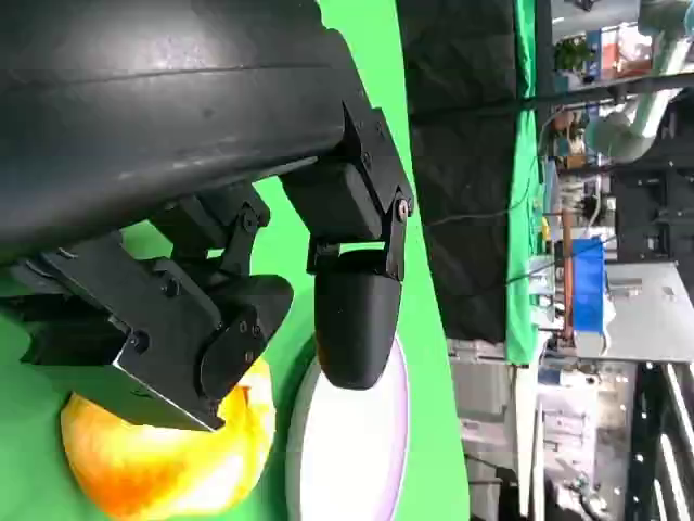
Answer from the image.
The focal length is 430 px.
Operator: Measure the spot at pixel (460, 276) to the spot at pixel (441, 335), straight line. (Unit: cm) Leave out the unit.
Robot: 45.9
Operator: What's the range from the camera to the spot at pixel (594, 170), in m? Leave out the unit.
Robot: 2.263
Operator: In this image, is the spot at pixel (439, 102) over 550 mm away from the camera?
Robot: Yes
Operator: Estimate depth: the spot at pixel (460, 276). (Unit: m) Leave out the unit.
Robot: 1.071
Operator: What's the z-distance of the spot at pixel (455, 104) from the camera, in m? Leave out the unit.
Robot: 0.873
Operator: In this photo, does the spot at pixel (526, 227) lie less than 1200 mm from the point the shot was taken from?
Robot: Yes
